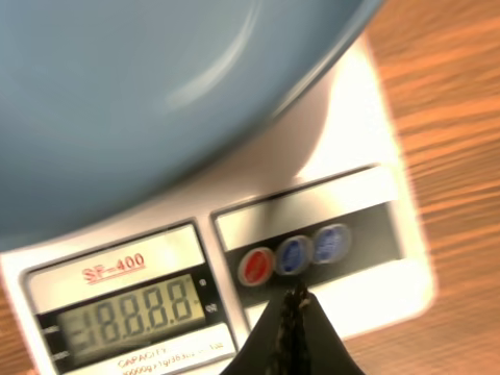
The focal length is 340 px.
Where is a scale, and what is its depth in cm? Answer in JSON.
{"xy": [139, 293], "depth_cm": 12.4}
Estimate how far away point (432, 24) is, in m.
0.15
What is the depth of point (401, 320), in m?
0.14
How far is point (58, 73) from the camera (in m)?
0.12
